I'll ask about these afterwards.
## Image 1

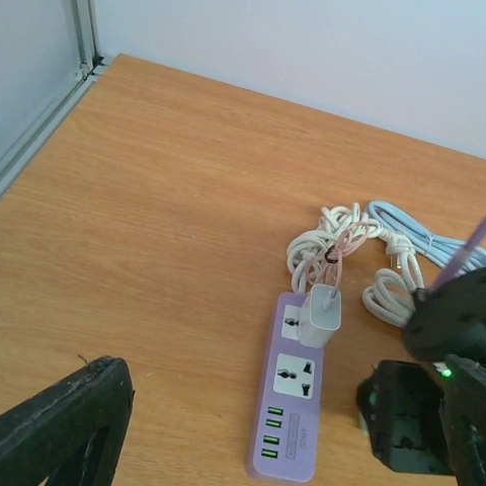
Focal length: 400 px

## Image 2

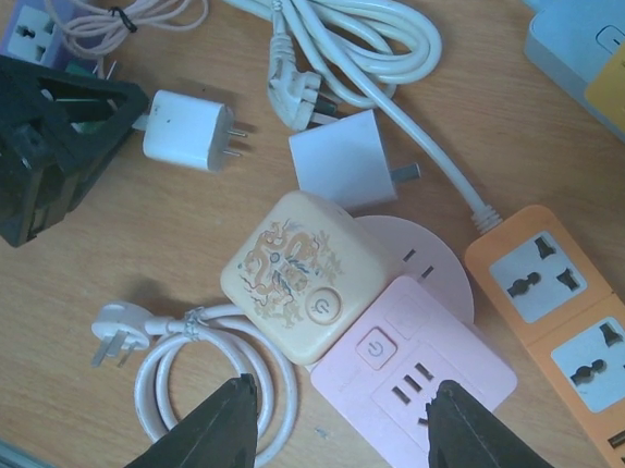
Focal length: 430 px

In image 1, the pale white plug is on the right.
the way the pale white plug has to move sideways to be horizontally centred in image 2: right.
